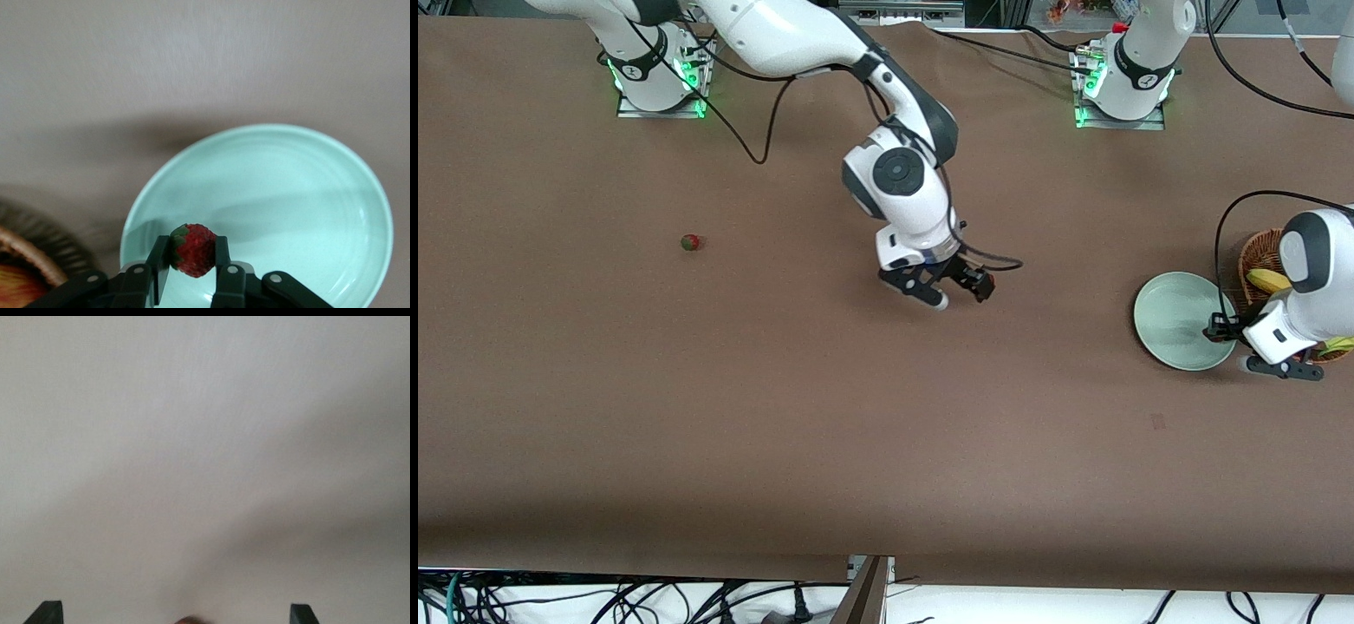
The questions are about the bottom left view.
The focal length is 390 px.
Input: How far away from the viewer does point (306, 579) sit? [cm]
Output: Maybe 23.8 cm.
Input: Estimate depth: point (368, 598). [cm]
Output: It's 22.9 cm away.
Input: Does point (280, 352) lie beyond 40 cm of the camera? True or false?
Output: false
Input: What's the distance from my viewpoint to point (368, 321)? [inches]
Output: Somewhere near 7.8 in.
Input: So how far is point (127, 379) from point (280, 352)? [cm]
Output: Somewhere around 9.6 cm.
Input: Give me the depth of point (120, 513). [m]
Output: Approximately 0.269 m.
